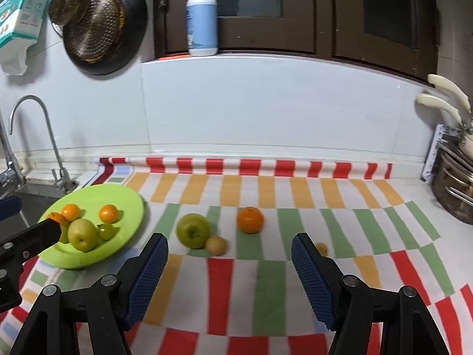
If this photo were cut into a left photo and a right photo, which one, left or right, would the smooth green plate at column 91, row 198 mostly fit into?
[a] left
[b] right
[a]
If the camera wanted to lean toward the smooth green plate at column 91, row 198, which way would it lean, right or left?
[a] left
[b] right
[a]
